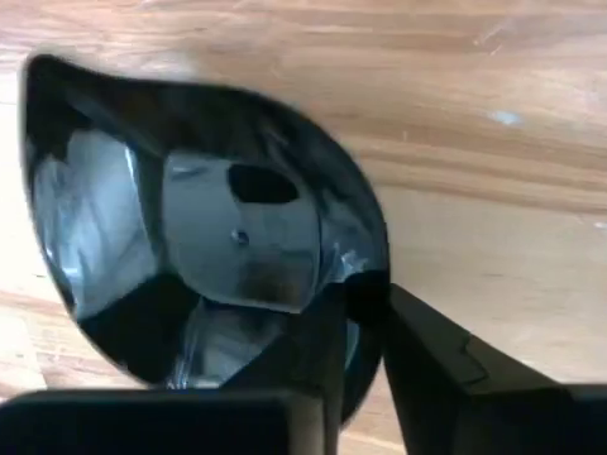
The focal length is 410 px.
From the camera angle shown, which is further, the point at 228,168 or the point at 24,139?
the point at 24,139

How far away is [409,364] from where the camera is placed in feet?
0.254

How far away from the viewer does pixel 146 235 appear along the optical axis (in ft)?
0.414

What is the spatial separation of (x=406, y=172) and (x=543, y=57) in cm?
3.9

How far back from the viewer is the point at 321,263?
0.368ft

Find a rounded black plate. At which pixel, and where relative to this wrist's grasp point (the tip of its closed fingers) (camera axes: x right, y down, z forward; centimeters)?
[187,215], offset (-5.0, -2.2, 1.1)

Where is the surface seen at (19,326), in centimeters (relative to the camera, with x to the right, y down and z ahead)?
(-11.3, 4.0, 17.1)

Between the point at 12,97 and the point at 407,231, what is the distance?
0.127 m

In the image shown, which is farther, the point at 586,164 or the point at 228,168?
the point at 228,168

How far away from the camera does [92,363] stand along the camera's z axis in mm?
166

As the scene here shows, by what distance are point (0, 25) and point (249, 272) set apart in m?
0.101

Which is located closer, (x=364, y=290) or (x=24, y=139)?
(x=364, y=290)

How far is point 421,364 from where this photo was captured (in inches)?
2.76

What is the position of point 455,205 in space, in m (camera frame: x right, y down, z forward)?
(0.039, -0.006, 0.103)

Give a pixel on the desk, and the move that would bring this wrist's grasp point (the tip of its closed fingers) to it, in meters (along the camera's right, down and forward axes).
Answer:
[548, 152], offset (0.040, -0.036, -0.016)

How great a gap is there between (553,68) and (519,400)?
7.6 cm

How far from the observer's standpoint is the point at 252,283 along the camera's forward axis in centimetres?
12.0

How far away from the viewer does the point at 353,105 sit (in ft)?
0.333

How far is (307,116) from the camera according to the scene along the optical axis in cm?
10.6
